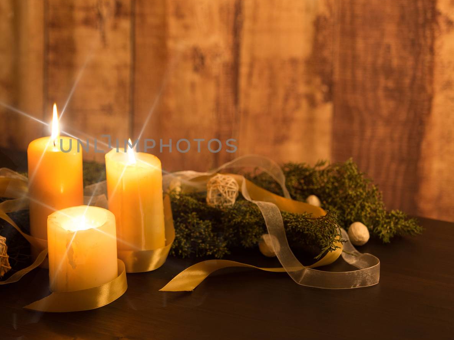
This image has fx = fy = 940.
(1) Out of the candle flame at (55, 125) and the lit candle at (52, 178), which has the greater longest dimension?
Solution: the lit candle
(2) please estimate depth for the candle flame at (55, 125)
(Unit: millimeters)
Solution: ~1092 mm
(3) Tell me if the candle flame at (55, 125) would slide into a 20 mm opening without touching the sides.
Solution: yes
